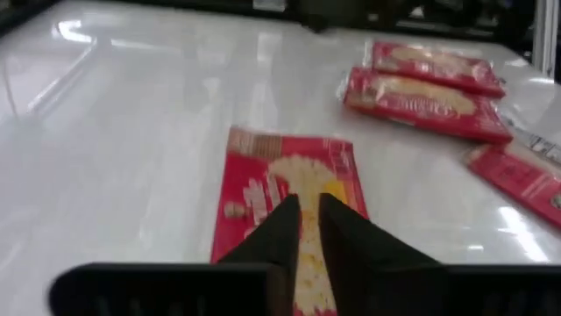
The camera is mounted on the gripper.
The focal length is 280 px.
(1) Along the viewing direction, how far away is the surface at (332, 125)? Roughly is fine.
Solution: 28 cm
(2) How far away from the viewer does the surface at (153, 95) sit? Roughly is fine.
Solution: 28 cm
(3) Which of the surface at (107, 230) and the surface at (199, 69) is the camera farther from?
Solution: The surface at (199, 69)
